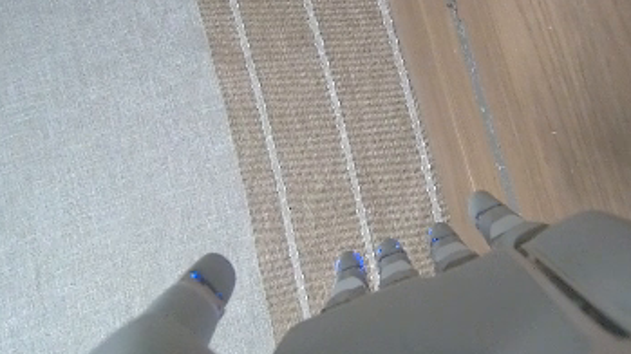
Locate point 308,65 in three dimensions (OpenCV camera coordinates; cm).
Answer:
(-0.6, -14.7, 59.3)

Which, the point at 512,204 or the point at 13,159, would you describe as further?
the point at 13,159

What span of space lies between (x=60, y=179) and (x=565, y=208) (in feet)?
2.12

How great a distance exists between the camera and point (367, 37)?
58.7 centimetres

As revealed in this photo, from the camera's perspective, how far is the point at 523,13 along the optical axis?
0.681 feet

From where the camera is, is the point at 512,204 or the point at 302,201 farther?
the point at 302,201

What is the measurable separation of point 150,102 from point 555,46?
0.56 metres

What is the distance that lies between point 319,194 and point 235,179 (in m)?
0.12

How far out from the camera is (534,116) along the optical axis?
225mm

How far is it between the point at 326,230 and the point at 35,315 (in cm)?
41.3

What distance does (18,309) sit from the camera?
2.054 feet

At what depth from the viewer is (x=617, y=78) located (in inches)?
5.79

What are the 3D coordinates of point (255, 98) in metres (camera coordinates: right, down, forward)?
(-0.080, -0.103, 0.598)

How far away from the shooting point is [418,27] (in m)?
0.46

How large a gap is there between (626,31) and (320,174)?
46.0 cm

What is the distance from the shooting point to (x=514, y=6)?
0.706 feet

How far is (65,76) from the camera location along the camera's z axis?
0.64m

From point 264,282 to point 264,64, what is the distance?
0.936 feet

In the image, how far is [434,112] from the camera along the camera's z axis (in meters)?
0.49

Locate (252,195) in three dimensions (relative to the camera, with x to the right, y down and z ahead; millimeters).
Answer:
(-84, 25, 590)

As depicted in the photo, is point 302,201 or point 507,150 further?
point 302,201
